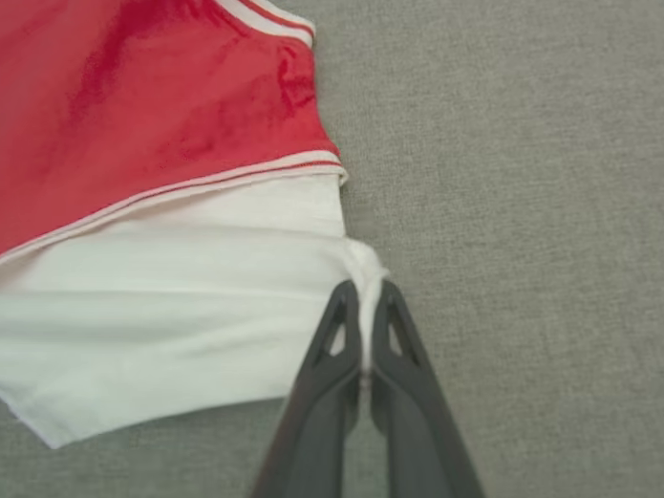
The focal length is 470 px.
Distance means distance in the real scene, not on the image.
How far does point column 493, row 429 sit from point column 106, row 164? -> The distance is about 0.186 m.
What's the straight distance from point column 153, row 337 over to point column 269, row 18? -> ~0.157 m
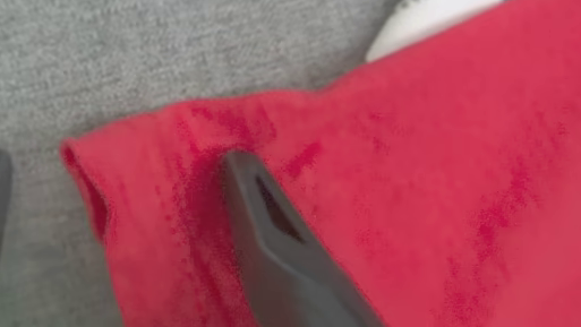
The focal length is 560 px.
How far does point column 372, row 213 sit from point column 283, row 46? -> The distance is about 0.036 m.
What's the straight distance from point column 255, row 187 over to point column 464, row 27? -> ~0.055 m
